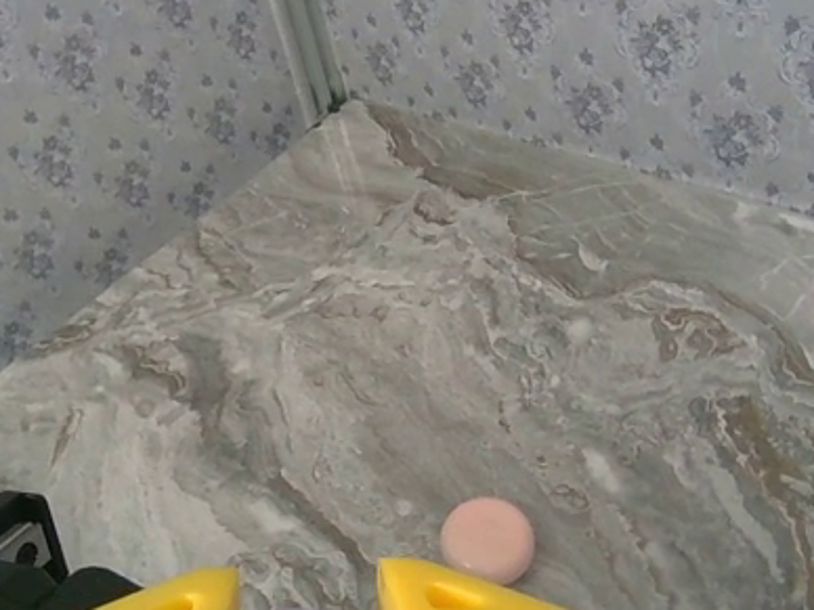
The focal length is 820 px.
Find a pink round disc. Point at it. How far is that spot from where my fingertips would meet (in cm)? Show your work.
Where the fingertips would meet: at (309, 602), depth ≈ 9.3 cm
Pink round disc: at (487, 533), depth ≈ 43.4 cm
Ahead = object depth - fingertip depth = 43.4 - 9.3 = 34.1 cm
Right of the fingertips ≈ 9.8 cm
Down from the fingertips ≈ 9.3 cm
Total distance = √(ahead² + right² + down²) = √(34.1² + 9.8² + 9.3²) = 36.7 cm
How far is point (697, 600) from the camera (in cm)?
39.8
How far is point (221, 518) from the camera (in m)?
0.511
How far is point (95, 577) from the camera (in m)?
0.145
